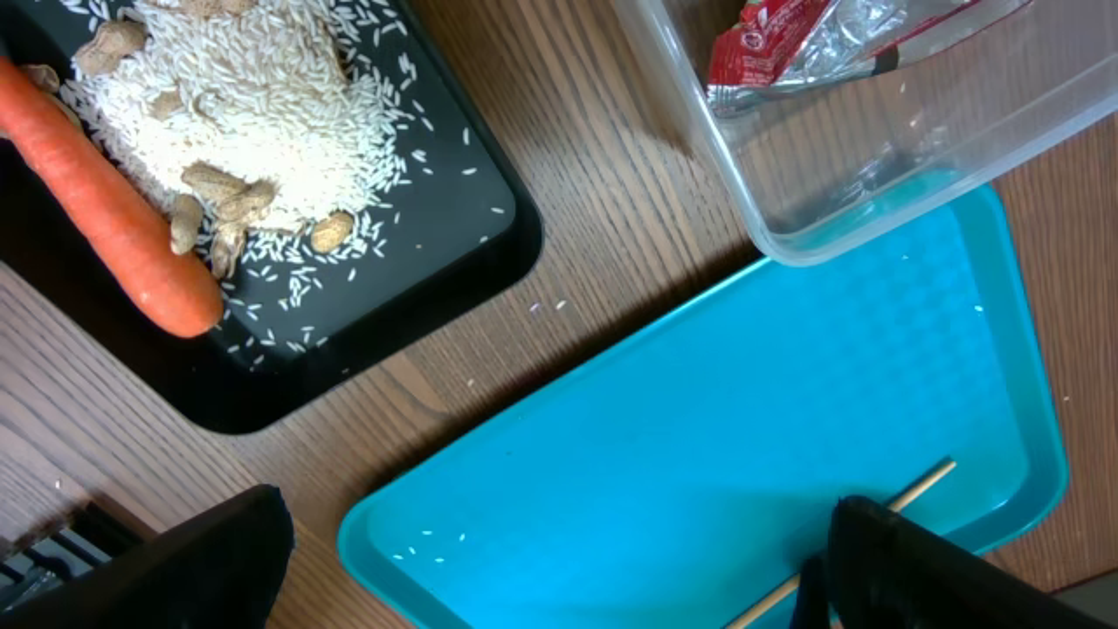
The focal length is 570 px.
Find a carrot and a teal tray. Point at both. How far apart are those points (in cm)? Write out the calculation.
Carrot: at (168, 285), depth ≈ 24.0 cm
Teal tray: at (622, 509), depth ≈ 36.5 cm
Gap across the image ≈ 24.9 cm
Depth gap = 36.5 - 24.0 = 12.5 cm
Straight-line distance = √(gap across the image² + depth gap²) = √(24.9² + 12.5²) = 27.9 cm
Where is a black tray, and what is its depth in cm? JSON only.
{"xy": [460, 247], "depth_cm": 27.6}
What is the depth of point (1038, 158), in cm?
28.9
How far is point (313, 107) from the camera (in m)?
0.23
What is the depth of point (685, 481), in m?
0.36
